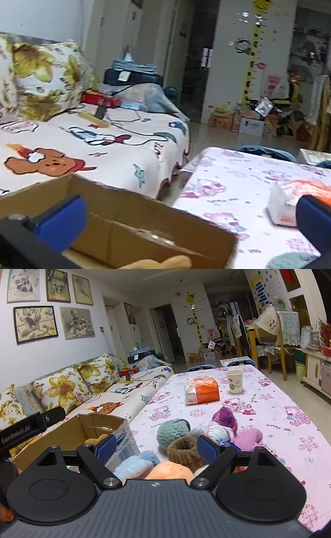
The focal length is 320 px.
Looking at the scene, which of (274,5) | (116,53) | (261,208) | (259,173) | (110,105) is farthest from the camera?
(274,5)

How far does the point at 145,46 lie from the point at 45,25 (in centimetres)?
205.0

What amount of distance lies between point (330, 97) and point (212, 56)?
1.94m

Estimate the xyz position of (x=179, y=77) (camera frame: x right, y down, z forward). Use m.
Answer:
(0.175, -0.766, 4.281)

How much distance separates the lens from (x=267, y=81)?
364.9 cm

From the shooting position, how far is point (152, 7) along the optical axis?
3521mm

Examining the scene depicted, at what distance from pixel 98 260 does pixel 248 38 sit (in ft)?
12.09

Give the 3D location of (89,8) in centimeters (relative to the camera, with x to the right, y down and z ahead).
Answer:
(-53.4, -85.3, 206.1)

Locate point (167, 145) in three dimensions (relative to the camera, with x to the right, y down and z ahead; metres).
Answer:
(0.007, 0.042, 1.315)

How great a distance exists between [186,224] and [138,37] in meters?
3.43

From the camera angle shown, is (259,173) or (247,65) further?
(247,65)

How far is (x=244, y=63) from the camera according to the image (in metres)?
3.69

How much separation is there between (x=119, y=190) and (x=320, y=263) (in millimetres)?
265

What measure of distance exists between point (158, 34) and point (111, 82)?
1.83 metres

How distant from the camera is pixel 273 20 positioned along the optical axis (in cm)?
351.7

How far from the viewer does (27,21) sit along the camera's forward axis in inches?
57.13

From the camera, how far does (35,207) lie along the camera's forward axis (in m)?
0.28

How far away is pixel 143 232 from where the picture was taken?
12.31 inches

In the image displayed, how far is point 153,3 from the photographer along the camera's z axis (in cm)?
351.1

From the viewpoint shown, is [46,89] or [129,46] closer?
[46,89]

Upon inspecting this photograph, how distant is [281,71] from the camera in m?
3.60

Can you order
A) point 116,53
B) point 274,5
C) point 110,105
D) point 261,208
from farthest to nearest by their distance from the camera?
point 274,5
point 116,53
point 110,105
point 261,208
